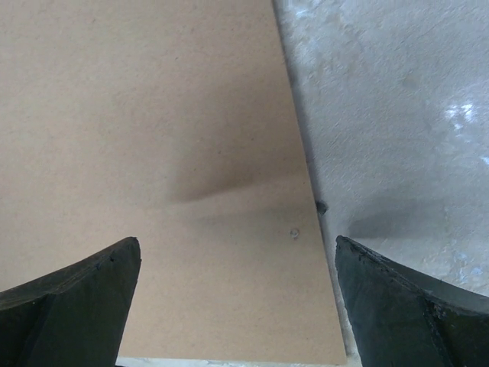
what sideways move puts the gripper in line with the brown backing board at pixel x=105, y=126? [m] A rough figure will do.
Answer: 0.06m left
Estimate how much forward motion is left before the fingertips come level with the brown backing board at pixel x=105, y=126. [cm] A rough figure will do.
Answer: 5cm
